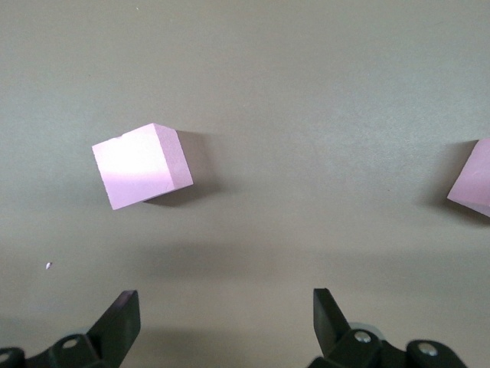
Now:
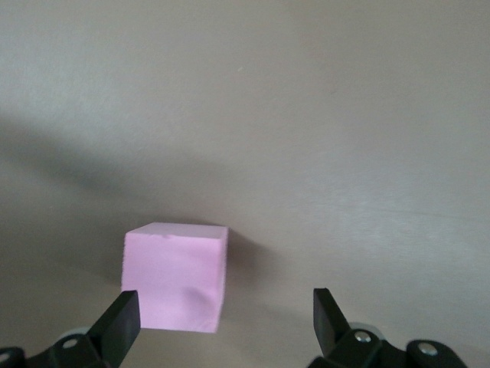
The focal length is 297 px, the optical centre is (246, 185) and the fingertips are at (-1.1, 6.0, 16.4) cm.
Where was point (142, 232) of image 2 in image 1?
[103, 141]
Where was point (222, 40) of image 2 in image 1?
out of view
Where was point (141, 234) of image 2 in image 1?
[102, 142]
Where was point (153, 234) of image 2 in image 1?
[110, 138]
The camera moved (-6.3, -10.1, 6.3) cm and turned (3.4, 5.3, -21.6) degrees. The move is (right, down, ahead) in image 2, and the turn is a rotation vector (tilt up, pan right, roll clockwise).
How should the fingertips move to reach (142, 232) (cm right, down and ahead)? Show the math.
Same point in image 1: (103, 141)
Lens distortion: small
Corrected for the turn = (103, 141) rotated by (-3.4, -5.3, 21.6) degrees = (95, 101)
Parallax in y = 101 − 232 = -131 px
Pixels from centre = 101 − 185 = -84 px
Depth = (focal length × move down − pixels from centre × move ahead) / parallax = (297 × (-10.1) − (-84) × 6.3) / (-131) = (-2999.7 − (-529.2)) / (-131) = -2470.5 / (-131) = 18.9 cm
Right of the camera = (x − centre x) × depth / focal length = (142 − 246) × 18.9 / 297 = -6.6 cm
Down from the camera = (y − centre y) × depth / focal length = (232 − 185) × 18.9 / 297 = 3.0 cm
From the fingertips = (right, down, depth) − fingertips = (-6.6, 3.0, 18.9) − (-1.1, 6.0, 16.4) = (-5.5, -3.0, 2.5) cm
Between the fingers? no
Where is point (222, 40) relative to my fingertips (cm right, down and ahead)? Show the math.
Same point in image 1: out of view, so can't triangulate
Depth by eye ≈ 24.4 cm
Right of the camera = (x − centre x) × depth / focal length = (222 − 246) × 24.4 / 297 = -2.0 cm
Down from the camera = (y − centre y) × depth / focal length = (40 − 185) × 24.4 / 297 = -11.9 cm
From the fingertips = (right, down, depth) − fingertips = (-2.0, -11.9, 24.4) − (-1.1, 6.0, 16.4) = (-0.9, -17.9, 8.0) cm
Between the fingers? no
